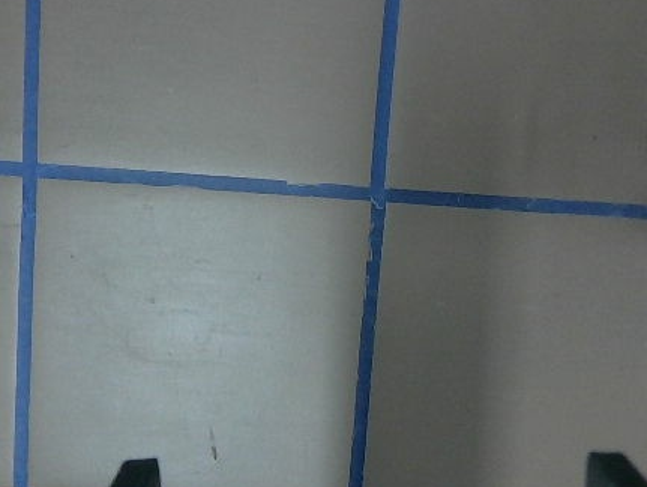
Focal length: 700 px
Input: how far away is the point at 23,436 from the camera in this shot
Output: around 0.508 meters
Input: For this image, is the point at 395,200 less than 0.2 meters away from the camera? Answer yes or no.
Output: no
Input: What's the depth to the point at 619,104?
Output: around 0.472 meters
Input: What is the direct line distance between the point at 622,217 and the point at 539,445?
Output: around 0.174 meters
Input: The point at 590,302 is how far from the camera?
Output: around 0.495 meters
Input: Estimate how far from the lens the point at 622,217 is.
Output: around 0.485 meters
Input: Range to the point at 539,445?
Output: around 0.513 meters
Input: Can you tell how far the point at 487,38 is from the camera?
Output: around 0.464 meters
